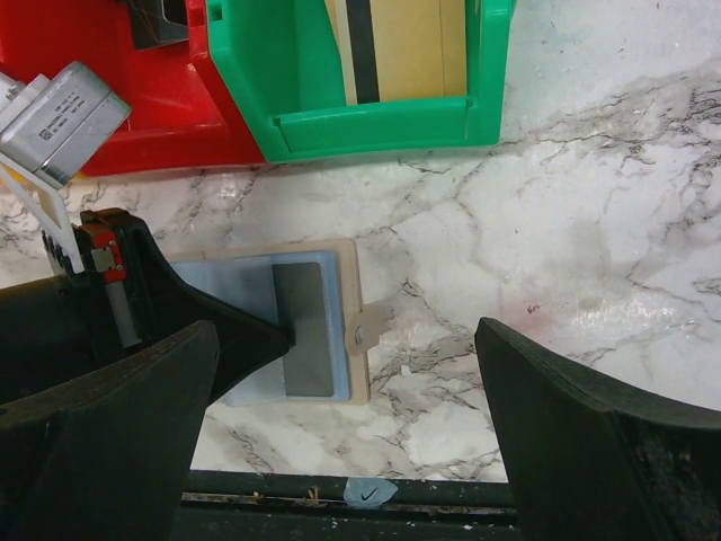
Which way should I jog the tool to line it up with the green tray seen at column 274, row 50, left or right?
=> left
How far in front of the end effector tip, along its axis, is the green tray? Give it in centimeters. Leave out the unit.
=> 14.9
